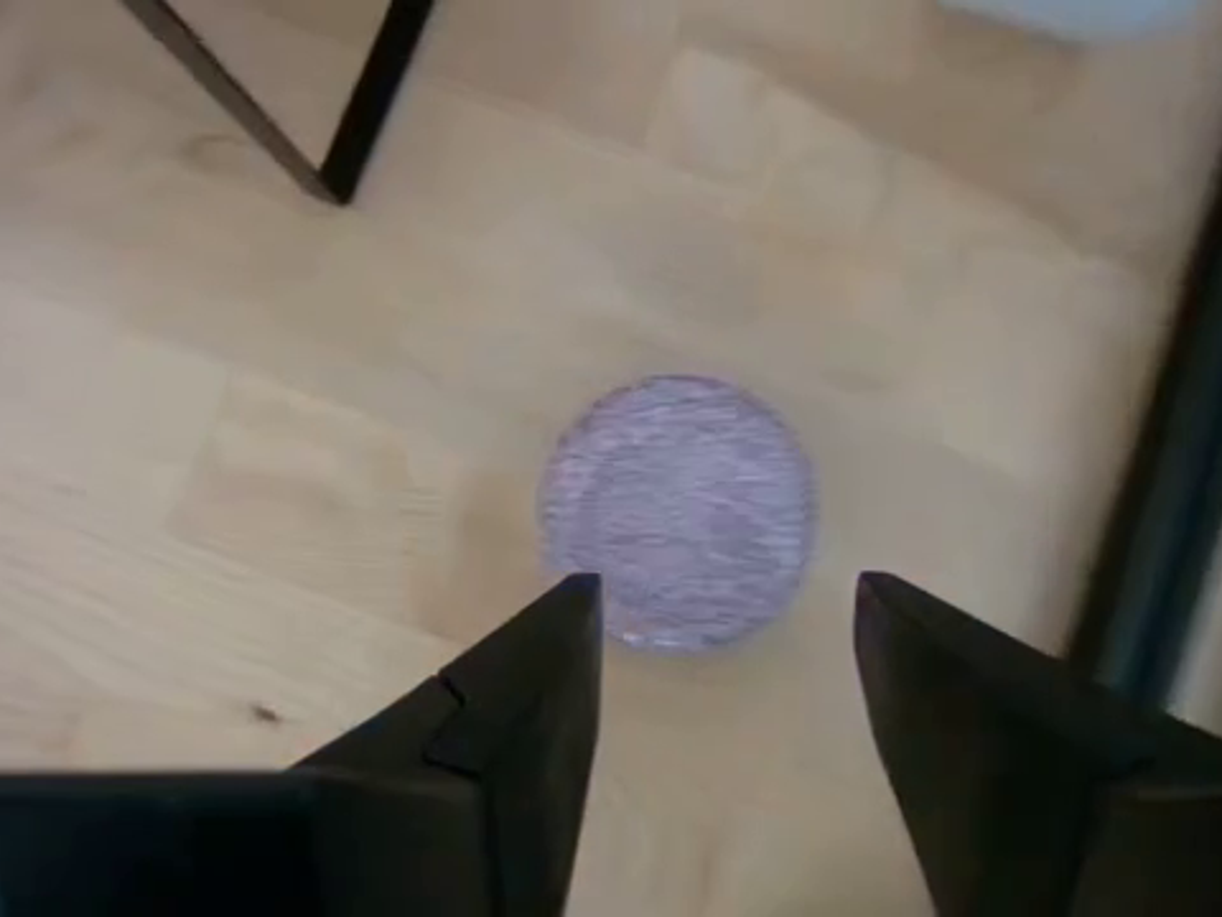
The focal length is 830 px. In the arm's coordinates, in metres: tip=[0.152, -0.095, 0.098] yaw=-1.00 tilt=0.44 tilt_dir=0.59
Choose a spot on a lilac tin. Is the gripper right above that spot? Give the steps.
Lilac tin: at (673, 513)
Going straight down, the gripper lands at: (696, 572)
Error right in the image ≈ -0.006 m
Error up in the image ≈ 0.013 m
Image right, in the arm's axes = (cos(yaw), sin(yaw)) = (cos(-1.00), sin(-1.00)) = (0.540, -0.841)
Image up, in the arm's axes = (-sin(yaw), cos(yaw)) = (0.841, 0.540)
Move = error right · image right + error up · image up = -0.006 · (0.540, -0.841) + 0.013 · (0.841, 0.540) = (0.008, 0.012) m
Goal = tip + move = (0.152, -0.095) + (0.008, 0.012) = (0.160, -0.083) m
Length of the move = √(0.008² + 0.012²) = 0.014 m
Lined up (within 0.02 m)? 0.014 < 0.02, so yes
